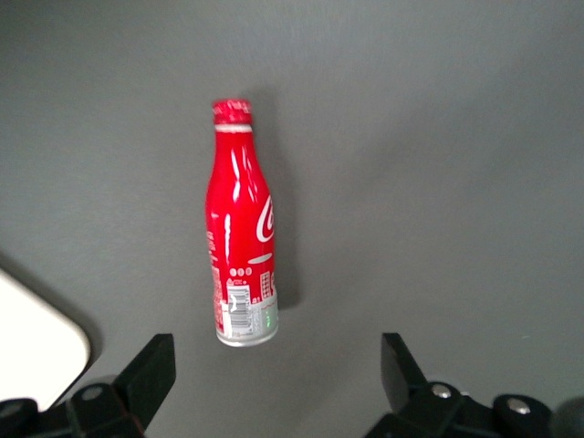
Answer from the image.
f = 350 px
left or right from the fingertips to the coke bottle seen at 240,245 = left
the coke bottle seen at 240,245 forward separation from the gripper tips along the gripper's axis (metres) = 0.097
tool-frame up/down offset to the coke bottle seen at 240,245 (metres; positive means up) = +0.023
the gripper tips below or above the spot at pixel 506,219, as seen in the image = below
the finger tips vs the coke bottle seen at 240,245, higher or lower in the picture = lower
